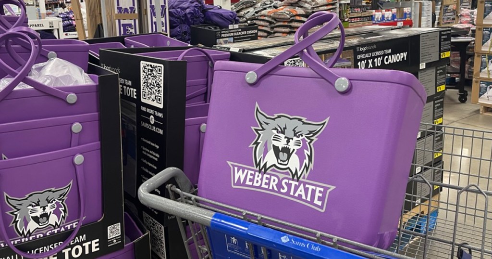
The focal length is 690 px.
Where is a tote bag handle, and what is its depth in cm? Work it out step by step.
Location: (306, 56)
Edges: (246, 80), (344, 36)
Apparent size = √((344 − 246)² + (80 − 36)²) = 107 px
Physical size ≈ 22.6 cm
Distance = focal length × physical size ÷ apparent size = 690 × 22.6 ÷ 107 = 145.7 cm
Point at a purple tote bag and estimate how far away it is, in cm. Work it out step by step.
Location: (312, 142)
Edges: (208, 118), (411, 161)
Apparent size = √((411 − 208)² + (161 − 118)²) = 208 px
Physical size ≈ 42.9 cm
Distance = focal length × physical size ÷ apparent size = 690 × 42.9 ÷ 208 = 142.3 cm
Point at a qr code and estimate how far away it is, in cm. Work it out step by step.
Location: (152, 84)
Edges: (150, 62), (154, 105)
Apparent size = √((154 − 150)² + (105 − 62)²) = 43 px
Physical size ≈ 11.7 cm
Distance = focal length × physical size ÷ apparent size = 690 × 11.7 ÷ 43 = 187.7 cm
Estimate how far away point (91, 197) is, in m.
1.754
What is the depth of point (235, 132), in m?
1.534
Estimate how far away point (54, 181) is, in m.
1.679
